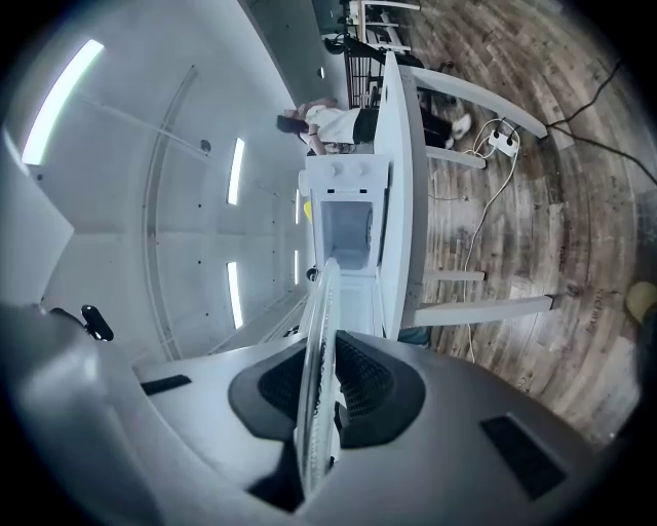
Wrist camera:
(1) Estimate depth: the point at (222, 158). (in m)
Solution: That's 2.418 metres.
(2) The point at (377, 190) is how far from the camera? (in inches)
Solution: Somewhere near 16.7 inches.
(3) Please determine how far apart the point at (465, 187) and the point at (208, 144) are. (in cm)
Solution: Somewhere around 287.5 centimetres.
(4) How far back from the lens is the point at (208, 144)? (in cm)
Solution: It's about 147.2 centimetres away.
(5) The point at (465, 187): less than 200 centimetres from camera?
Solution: Yes
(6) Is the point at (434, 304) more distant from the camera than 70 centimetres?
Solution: No
